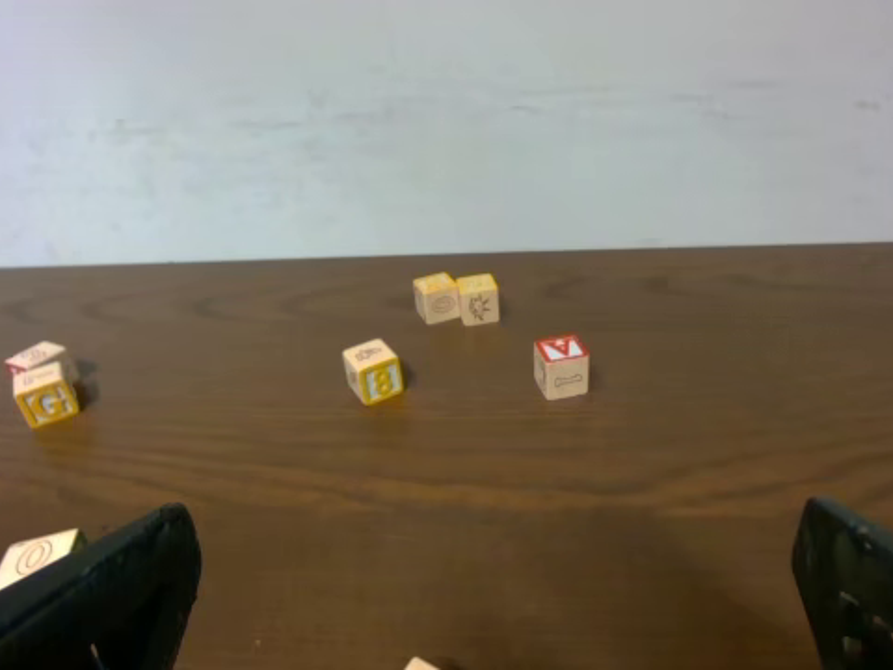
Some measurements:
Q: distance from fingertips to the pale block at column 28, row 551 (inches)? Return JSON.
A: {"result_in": 11.5}
